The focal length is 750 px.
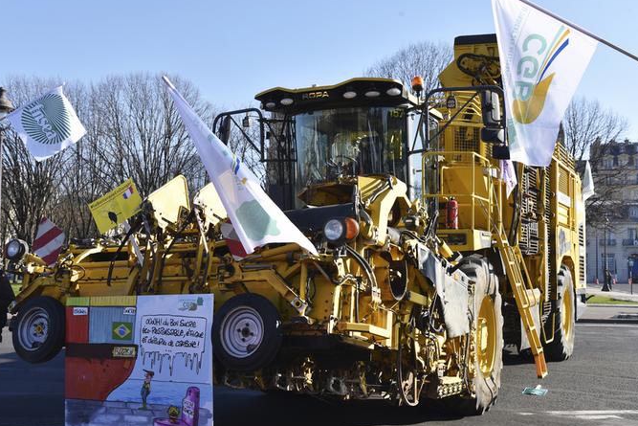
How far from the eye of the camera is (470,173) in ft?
29.7

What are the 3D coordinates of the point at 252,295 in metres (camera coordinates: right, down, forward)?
(-0.49, 0.60, 5.47)

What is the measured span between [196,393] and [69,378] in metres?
1.21

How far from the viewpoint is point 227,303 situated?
551 cm

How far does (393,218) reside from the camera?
6783 millimetres

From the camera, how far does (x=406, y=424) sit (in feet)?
24.5

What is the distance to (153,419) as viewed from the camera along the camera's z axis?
5556mm

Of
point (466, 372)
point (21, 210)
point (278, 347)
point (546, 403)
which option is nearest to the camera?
point (278, 347)

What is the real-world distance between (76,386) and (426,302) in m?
2.90

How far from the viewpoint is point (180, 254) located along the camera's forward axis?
6.21 metres

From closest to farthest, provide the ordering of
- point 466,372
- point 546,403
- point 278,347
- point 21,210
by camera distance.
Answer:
point 278,347, point 466,372, point 546,403, point 21,210

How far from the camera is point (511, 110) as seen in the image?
759 cm

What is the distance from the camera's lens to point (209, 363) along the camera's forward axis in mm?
5449

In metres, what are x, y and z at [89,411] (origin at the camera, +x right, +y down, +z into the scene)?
(-1.79, 1.55, 5.86)

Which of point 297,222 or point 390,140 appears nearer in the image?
point 297,222

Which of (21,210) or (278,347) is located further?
(21,210)

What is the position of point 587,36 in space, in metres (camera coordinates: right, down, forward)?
(2.75, -1.80, 7.74)

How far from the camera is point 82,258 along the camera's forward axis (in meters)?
6.59

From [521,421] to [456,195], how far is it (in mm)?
2444

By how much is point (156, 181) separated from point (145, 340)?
2925cm

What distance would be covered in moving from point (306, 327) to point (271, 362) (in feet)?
1.16

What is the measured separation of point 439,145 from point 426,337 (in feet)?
8.13
